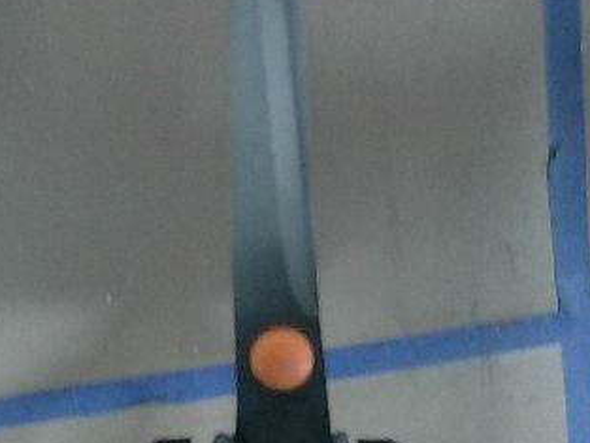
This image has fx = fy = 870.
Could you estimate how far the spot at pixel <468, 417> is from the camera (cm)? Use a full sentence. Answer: The camera is separated from the spot at pixel <468, 417> by 26.4 cm.
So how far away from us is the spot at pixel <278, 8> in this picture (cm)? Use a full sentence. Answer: The spot at pixel <278, 8> has a depth from the camera of 14.5 cm.
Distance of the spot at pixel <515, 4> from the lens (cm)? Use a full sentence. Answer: From the viewpoint of this photo, the spot at pixel <515, 4> is 24.7 cm away.
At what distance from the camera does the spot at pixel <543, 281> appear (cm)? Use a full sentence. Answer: The estimated depth of the spot at pixel <543, 281> from the camera is 26.0 cm.
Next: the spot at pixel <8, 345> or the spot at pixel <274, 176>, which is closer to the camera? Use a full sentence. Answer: Measured from the camera, the closer of the spot at pixel <8, 345> and the spot at pixel <274, 176> is the spot at pixel <274, 176>.
